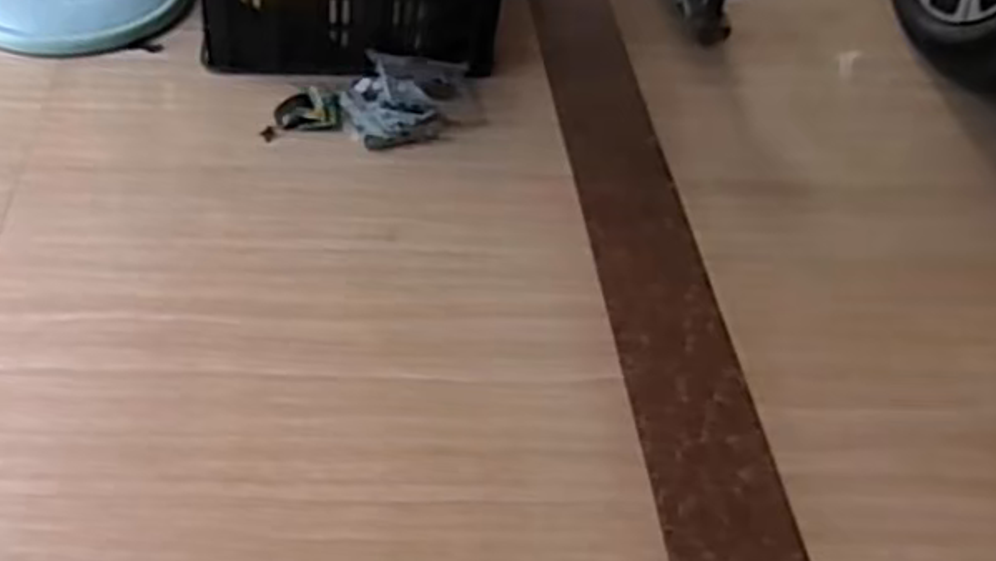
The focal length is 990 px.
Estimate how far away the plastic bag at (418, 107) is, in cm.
154.9
